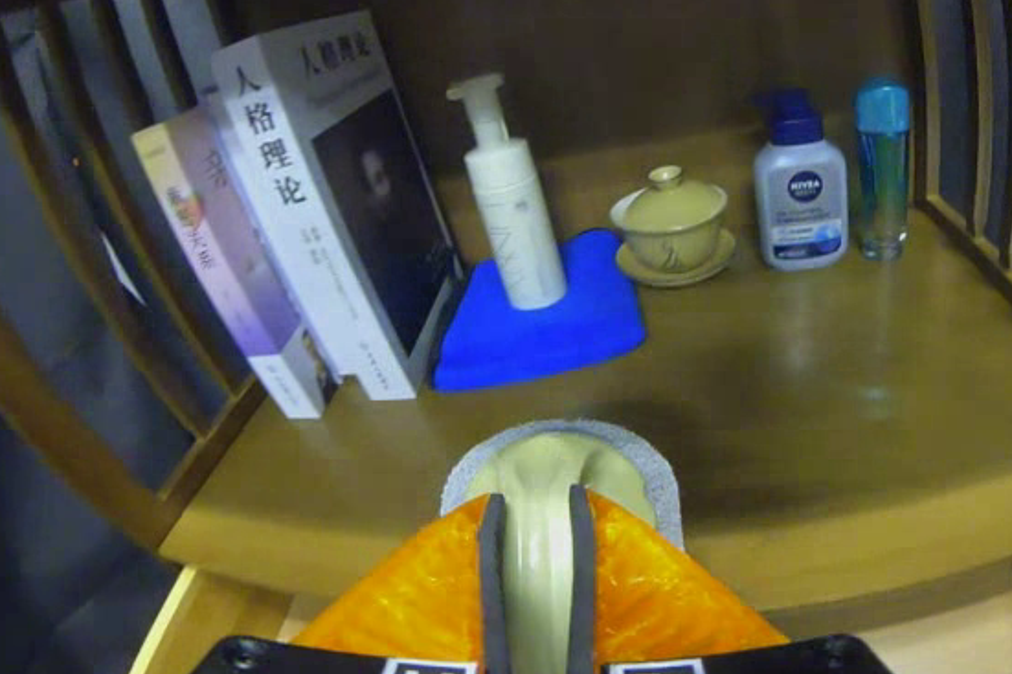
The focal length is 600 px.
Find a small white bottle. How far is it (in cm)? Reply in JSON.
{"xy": [799, 168], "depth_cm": 35.5}
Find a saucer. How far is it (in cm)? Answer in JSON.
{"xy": [726, 245], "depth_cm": 42.0}
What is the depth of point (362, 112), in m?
0.37
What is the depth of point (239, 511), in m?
0.30
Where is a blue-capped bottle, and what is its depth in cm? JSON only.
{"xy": [880, 103], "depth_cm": 32.0}
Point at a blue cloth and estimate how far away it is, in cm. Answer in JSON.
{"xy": [506, 346], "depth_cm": 36.8}
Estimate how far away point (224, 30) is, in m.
0.41
